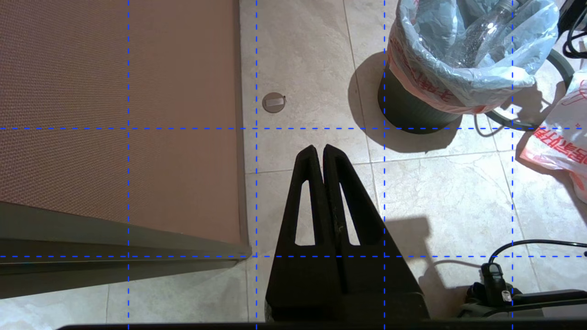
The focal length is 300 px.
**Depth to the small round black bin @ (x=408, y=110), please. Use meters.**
About 0.67 metres

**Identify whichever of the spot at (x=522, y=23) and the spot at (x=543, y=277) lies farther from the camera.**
The spot at (x=543, y=277)

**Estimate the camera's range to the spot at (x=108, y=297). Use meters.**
About 0.64 metres

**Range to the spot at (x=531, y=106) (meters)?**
About 0.76 metres

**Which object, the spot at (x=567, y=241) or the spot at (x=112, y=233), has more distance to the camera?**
The spot at (x=567, y=241)

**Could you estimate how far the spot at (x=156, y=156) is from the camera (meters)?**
About 0.27 metres

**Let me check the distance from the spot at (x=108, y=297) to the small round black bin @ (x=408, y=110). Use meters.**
About 0.78 metres

